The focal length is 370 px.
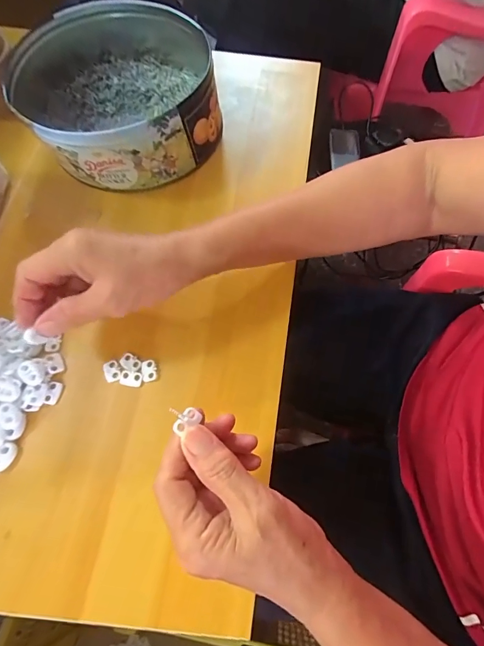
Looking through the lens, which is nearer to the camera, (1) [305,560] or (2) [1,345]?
(1) [305,560]

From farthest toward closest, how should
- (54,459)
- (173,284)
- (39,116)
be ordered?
1. (39,116)
2. (54,459)
3. (173,284)

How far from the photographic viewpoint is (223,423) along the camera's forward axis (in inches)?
10.35

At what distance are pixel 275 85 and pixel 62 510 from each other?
492 millimetres

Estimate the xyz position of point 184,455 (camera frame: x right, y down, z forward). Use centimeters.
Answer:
(-3.0, 7.9, 23.6)

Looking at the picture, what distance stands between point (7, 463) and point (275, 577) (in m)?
0.234

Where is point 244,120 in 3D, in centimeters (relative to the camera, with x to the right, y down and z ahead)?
(1.1, -24.8, 45.5)

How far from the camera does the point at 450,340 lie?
40.3 cm

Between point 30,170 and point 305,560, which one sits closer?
point 305,560

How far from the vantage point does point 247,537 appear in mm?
211

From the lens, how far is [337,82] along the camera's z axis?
0.750 metres

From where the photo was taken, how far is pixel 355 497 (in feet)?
1.449

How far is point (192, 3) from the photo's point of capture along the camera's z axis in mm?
830

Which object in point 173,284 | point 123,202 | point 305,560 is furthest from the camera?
point 123,202

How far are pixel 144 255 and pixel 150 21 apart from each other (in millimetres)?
310

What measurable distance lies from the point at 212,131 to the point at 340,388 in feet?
1.139

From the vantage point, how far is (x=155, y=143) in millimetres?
369

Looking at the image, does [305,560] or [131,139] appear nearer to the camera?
[305,560]

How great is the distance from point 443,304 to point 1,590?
1.621 feet

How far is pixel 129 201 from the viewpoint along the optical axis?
405mm

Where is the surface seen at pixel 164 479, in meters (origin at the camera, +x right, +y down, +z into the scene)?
(-0.040, 0.090, 0.231)

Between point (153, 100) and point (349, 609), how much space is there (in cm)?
51.0

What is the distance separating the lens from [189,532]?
8.63 inches
